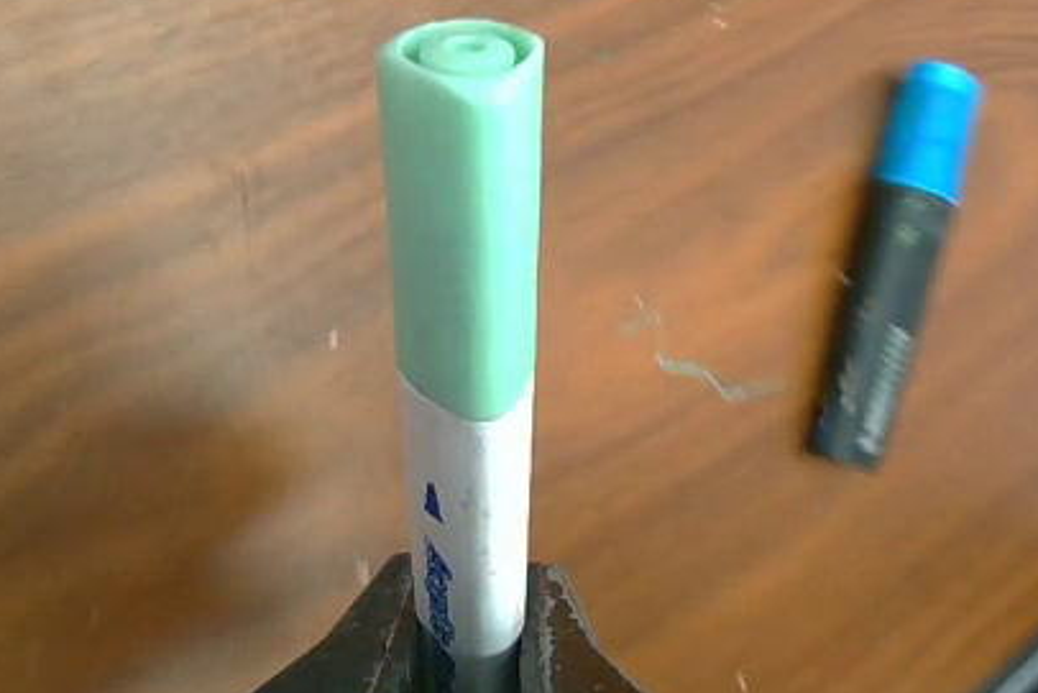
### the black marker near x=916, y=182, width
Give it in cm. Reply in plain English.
The breadth of the black marker near x=916, y=182 is about 2.1 centimeters.

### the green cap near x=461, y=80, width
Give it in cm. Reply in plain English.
The breadth of the green cap near x=461, y=80 is about 1.2 centimeters.

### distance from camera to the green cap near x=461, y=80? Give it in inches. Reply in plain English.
Along the camera's viewing axis, the green cap near x=461, y=80 is 2.8 inches out.

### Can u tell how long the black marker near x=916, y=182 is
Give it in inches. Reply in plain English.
Taking its longest dimension, the black marker near x=916, y=182 measures about 4.1 inches.

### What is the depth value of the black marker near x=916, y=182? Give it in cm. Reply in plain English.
The estimated depth of the black marker near x=916, y=182 from the camera is 25.2 centimeters.

